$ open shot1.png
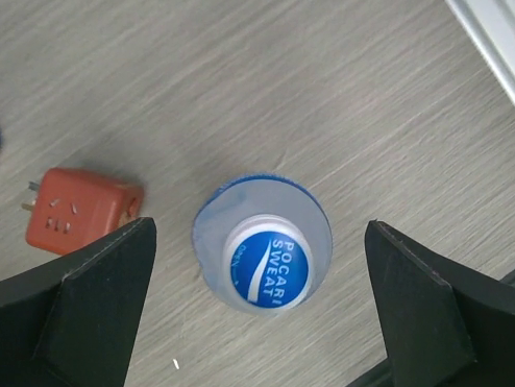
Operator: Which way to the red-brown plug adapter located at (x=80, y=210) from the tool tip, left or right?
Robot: left
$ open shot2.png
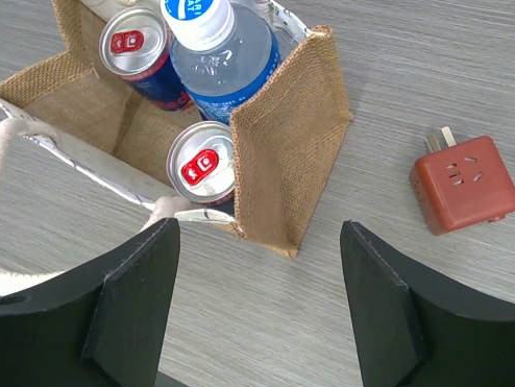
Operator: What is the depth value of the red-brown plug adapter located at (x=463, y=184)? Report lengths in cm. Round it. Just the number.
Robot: 28
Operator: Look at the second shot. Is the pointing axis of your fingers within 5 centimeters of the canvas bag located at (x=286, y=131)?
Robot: Nope.
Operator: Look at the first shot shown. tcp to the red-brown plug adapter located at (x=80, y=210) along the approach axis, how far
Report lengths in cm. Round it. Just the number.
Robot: 8
